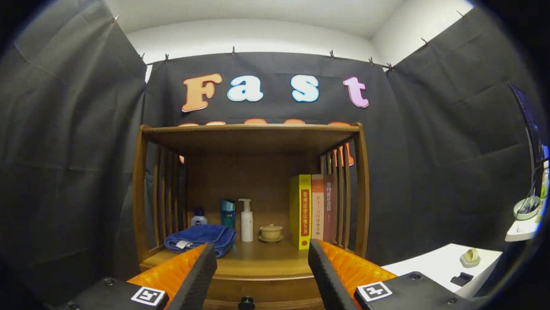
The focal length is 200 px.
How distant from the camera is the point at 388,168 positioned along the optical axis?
1233 mm

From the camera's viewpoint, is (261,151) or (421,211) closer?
(261,151)

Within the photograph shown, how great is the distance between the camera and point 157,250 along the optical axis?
455 millimetres

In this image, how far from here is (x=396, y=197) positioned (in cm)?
117.2

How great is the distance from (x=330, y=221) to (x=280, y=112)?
2.931 feet

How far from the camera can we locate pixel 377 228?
1112 millimetres

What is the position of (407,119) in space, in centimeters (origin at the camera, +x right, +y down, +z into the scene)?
(109.0, -34.6, 134.5)

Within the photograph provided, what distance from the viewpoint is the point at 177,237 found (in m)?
0.506

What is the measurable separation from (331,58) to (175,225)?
181.1cm

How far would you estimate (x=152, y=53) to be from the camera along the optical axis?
60.86 inches

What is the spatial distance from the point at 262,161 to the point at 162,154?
15.56 inches

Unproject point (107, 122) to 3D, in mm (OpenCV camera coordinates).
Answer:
(-918, -227, 801)

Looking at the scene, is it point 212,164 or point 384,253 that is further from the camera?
point 384,253

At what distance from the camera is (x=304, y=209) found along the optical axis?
61.2 cm

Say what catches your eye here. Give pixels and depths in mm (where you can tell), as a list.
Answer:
- small blue bottle (198, 218): 694 mm
- wooden countertop (268, 262): 482 mm
- white pump bottle (247, 221): 701 mm
- dark round knob (247, 304): 339 mm
- small lidded bowl (271, 233): 675 mm
- white table (445, 264)

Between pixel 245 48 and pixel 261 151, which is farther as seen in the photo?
pixel 245 48

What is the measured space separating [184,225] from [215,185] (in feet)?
0.750

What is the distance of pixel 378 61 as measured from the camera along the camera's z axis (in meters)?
1.711
